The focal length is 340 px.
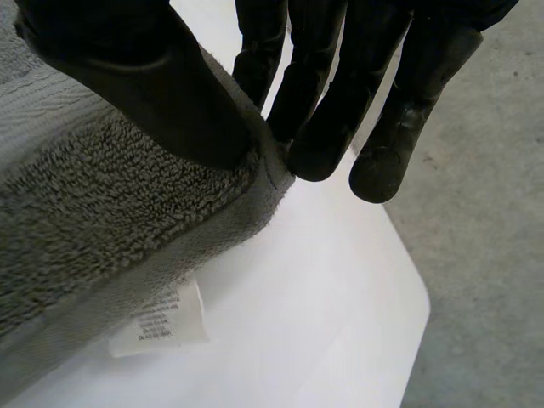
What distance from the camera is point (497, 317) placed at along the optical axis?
566 millimetres

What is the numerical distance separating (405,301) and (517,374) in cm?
25.9

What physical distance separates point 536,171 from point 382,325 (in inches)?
12.66

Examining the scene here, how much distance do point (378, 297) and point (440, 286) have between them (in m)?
0.210

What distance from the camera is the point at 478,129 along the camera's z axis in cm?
51.2

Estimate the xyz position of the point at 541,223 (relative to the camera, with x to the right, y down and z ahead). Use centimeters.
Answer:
(40.9, 3.3, 49.9)

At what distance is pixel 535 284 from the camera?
1.715 feet

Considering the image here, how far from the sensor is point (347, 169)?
575mm

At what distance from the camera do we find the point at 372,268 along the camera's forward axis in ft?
1.610

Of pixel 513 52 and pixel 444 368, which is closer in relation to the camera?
pixel 513 52

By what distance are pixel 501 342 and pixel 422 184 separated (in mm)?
306

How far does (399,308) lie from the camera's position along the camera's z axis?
1.654 feet

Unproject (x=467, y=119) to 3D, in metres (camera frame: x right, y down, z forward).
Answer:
(0.308, -0.127, 0.516)

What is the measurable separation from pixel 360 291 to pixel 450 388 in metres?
0.399

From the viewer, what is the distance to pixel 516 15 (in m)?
0.454

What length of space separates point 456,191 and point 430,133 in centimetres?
10.5

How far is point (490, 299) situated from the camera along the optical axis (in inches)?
22.25

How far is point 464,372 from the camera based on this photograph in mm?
623

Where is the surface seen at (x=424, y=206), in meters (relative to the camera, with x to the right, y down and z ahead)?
(0.272, 0.009, 0.584)
